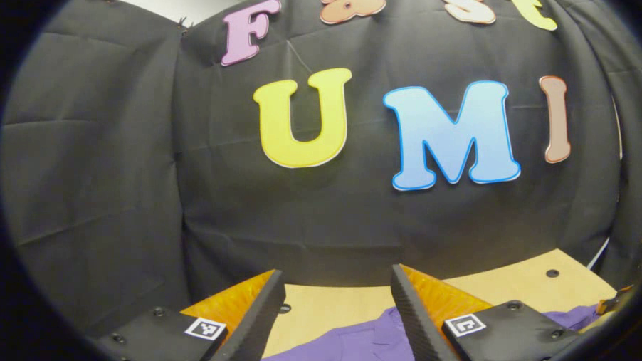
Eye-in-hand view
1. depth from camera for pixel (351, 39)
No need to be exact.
Somewhere near 0.58 m.
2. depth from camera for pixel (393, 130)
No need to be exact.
Somewhere near 0.58 m.
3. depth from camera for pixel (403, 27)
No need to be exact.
Somewhere near 0.51 m.
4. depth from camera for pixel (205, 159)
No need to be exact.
Somewhere near 0.81 m.
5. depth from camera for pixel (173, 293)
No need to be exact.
Somewhere near 0.79 m.
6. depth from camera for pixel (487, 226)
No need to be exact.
Somewhere near 0.52 m.
